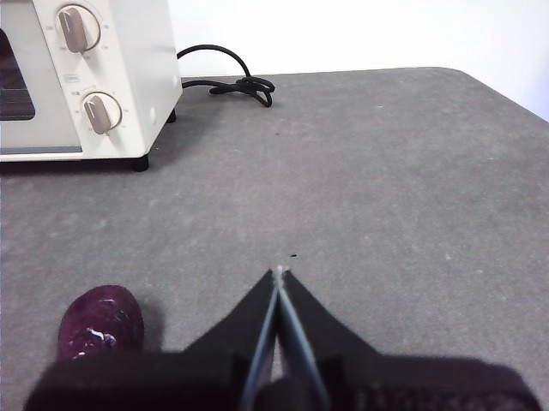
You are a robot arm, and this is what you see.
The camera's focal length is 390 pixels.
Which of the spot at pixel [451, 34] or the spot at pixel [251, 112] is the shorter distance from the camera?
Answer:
spot at pixel [251, 112]
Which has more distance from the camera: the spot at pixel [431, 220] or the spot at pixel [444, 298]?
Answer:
spot at pixel [431, 220]
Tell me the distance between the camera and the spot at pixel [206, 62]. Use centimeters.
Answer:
73.8
